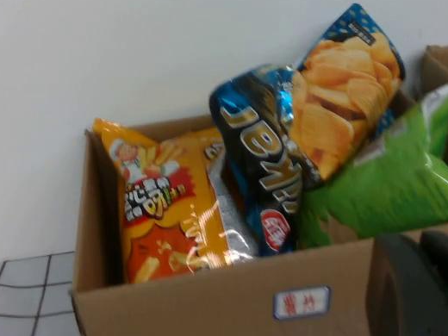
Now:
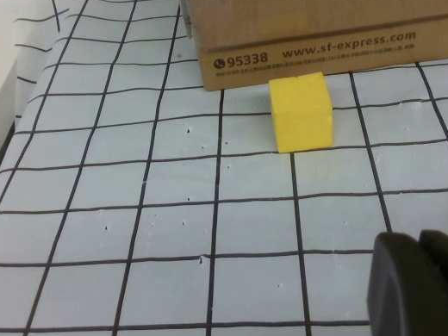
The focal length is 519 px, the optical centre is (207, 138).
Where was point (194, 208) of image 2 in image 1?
out of view
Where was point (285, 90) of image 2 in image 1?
out of view
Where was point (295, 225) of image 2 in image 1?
out of view
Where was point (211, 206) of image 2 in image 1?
out of view
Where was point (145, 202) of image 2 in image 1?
out of view
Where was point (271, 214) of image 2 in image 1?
out of view
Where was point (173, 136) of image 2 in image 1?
out of view
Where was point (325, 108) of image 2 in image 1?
out of view
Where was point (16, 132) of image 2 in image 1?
out of view
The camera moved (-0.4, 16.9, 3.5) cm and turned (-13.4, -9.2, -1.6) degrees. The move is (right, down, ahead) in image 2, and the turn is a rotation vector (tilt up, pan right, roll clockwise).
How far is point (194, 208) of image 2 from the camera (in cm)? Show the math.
Match in image 1: out of view, so can't triangulate
Depth ≈ 33.5 cm
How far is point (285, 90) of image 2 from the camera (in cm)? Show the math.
Match in image 1: out of view, so can't triangulate
Depth ≈ 35.2 cm
